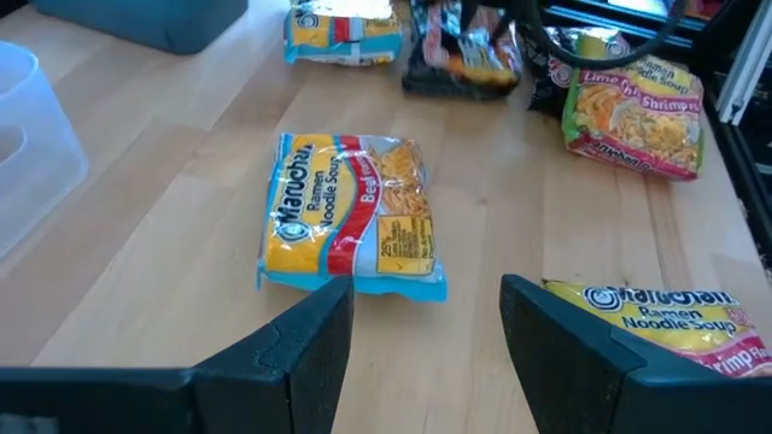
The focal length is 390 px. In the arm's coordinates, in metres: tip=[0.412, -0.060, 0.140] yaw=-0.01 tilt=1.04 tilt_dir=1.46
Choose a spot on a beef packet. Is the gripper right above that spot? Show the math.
Beef packet: at (465, 66)
Spot straight below the gripper: (366, 413)
Offset right in the image: about 0.076 m
Offset up in the image: about 0.290 m
Image right, in the arm's axes = (cos(yaw), sin(yaw)) = (cos(-0.01), sin(-0.01)) = (1.000, -0.010)
Image up, in the arm's axes = (-sin(yaw), cos(yaw)) = (0.010, 1.000)
Move = offset right * image right + offset up * image up = 0.076 * (1.000, -0.010) + 0.290 * (0.010, 1.000) = (0.079, 0.289) m
Target = tip + move = (0.412, -0.060) + (0.079, 0.289) = (0.491, 0.229) m
Length of the move = sqrt(0.079^2 + 0.289^2) = 0.300 m
Lined up (within 0.02 m)? 0.300 >= 0.02, so no
